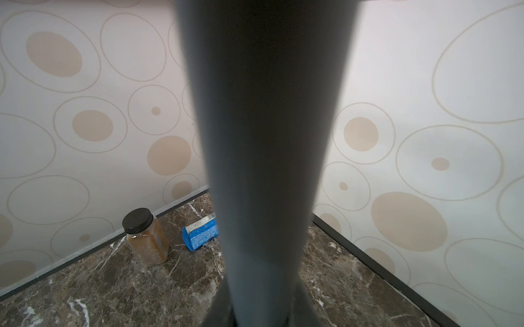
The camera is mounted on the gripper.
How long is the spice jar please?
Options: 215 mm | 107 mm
107 mm
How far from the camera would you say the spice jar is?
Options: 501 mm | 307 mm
307 mm
